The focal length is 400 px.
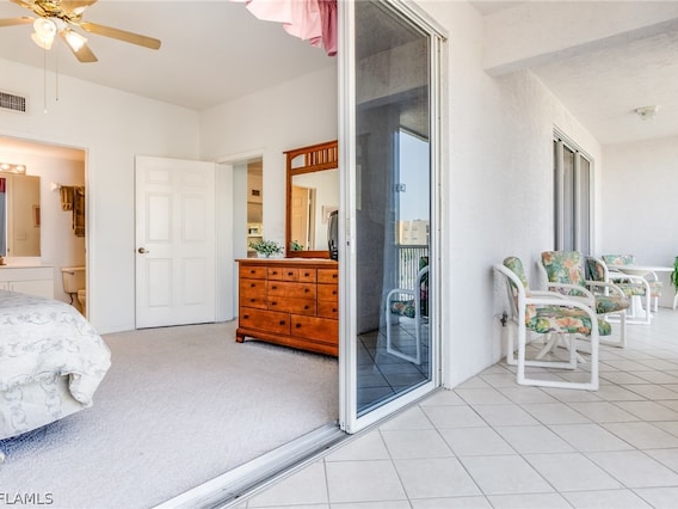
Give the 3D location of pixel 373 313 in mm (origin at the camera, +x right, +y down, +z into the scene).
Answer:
(188, 324, 2169)

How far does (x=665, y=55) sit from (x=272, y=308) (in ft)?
13.3

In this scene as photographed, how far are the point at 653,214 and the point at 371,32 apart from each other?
6.18 m

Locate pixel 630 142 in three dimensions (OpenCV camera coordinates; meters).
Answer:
(4.66, -1.78, 6.21)

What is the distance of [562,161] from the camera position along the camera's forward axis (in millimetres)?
4743

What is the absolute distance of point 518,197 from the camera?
3.46 metres

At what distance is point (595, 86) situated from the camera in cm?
403

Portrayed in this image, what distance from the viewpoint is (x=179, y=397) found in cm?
245

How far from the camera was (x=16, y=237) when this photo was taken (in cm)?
522

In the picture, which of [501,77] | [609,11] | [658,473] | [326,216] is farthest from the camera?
[326,216]

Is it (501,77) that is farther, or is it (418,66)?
(501,77)

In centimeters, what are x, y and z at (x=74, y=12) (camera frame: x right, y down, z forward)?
(-160, -146, 245)

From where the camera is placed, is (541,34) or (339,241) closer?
(339,241)

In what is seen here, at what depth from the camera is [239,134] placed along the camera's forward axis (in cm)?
477

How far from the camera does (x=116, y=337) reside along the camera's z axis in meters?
4.16

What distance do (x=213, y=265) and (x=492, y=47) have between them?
12.5 feet

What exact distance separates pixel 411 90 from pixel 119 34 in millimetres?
1916

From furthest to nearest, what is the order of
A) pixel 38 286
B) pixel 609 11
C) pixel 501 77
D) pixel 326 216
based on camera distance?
1. pixel 38 286
2. pixel 326 216
3. pixel 501 77
4. pixel 609 11

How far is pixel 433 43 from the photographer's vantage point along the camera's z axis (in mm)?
2568

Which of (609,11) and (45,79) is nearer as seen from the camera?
(609,11)

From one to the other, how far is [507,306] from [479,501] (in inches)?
85.8

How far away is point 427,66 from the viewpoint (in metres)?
2.57

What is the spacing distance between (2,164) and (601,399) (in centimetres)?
682
